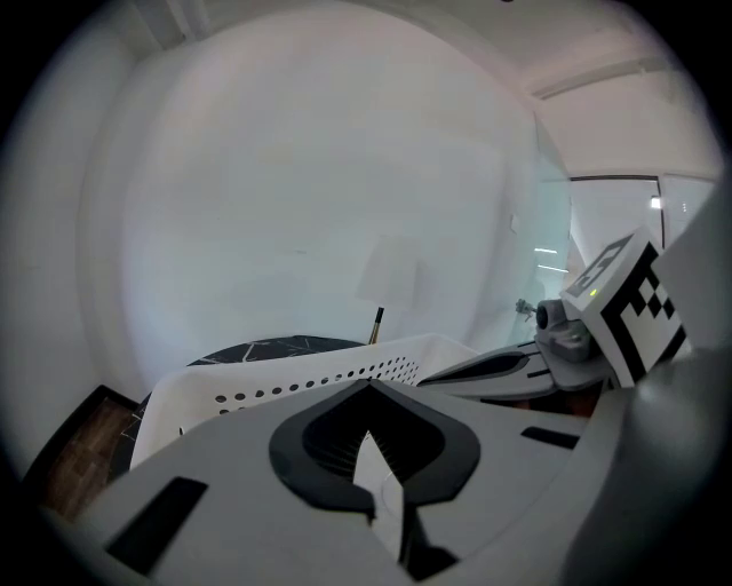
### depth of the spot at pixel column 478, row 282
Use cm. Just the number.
78.2

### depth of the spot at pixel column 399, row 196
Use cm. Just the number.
56.7

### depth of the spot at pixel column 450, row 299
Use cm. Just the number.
74.8

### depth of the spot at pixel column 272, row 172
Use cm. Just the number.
43.6

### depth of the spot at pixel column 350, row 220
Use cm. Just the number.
54.5

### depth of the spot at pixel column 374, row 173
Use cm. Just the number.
52.2

